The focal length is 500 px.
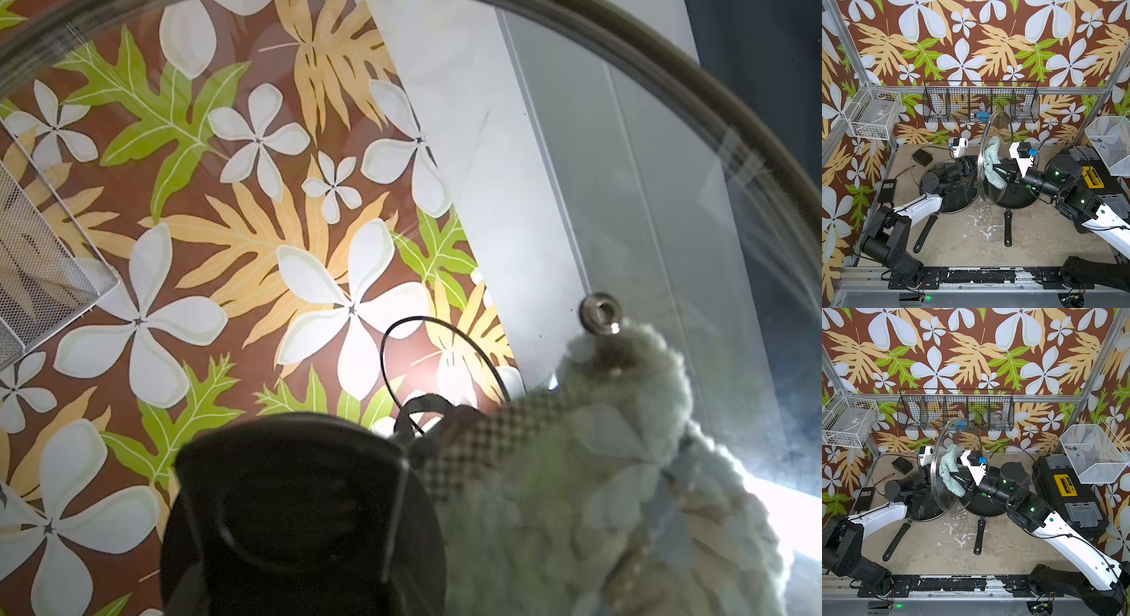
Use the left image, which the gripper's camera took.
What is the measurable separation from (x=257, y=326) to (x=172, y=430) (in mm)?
181

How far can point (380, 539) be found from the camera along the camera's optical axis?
0.082 meters

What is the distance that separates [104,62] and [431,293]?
1.878ft

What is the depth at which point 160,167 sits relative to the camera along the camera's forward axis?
61.3 cm

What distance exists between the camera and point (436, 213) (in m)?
0.856

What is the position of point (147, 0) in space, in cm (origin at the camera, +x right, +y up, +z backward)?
(-7.4, 8.1, -12.9)

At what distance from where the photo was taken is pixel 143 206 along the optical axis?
60.5 centimetres

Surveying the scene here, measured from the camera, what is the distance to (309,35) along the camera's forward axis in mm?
719

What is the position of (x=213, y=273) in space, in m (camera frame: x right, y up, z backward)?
(-0.278, 0.045, -0.659)

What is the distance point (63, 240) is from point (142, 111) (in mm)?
189

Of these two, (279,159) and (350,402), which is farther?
(350,402)

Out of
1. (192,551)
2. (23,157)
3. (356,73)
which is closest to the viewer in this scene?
(192,551)

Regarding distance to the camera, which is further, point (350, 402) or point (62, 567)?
point (350, 402)

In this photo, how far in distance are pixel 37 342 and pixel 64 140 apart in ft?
0.796

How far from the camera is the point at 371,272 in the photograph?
796 millimetres

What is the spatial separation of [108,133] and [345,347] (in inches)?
17.15

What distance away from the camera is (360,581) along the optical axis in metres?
0.082

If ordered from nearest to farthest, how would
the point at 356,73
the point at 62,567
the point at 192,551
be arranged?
the point at 192,551 → the point at 62,567 → the point at 356,73

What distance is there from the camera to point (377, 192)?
31.24 inches

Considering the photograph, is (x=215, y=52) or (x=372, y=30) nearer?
(x=215, y=52)

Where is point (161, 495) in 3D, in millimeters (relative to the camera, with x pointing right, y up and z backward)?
(-345, -245, -638)

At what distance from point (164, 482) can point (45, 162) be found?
1.386 ft

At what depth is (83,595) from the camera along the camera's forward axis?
591 millimetres
